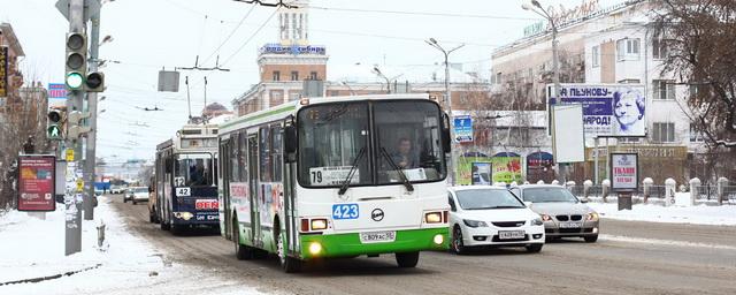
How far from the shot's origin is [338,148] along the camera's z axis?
657 inches

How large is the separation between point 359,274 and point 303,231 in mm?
1409

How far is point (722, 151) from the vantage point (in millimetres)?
51906

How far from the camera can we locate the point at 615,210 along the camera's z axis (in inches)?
2003

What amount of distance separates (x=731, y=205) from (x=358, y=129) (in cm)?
3401

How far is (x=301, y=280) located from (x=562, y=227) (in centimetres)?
1010

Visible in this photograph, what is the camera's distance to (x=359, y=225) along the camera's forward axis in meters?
16.5

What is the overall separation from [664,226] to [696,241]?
10.4 meters

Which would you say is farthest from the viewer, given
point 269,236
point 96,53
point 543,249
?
point 96,53

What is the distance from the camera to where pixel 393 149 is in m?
16.7

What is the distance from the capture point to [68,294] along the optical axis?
1500 centimetres

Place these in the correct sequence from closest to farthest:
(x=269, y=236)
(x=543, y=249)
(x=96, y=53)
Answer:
(x=269, y=236)
(x=543, y=249)
(x=96, y=53)

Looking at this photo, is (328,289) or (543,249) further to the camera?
(543,249)

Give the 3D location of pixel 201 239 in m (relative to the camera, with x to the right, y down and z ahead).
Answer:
(-4.79, 2.63, 32.56)

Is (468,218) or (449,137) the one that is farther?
(468,218)

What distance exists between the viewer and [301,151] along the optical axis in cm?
1669

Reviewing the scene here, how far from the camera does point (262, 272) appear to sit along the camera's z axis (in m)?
18.4

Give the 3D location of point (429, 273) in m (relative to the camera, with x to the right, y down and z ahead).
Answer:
(0.93, 1.90, 17.02)

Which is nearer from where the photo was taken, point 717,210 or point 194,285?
point 194,285

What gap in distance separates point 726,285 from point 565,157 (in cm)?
3969

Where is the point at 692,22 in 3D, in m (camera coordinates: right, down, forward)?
(11.23, -4.31, 39.06)

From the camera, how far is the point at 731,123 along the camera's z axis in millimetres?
41000

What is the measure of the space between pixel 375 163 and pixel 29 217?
94.6ft
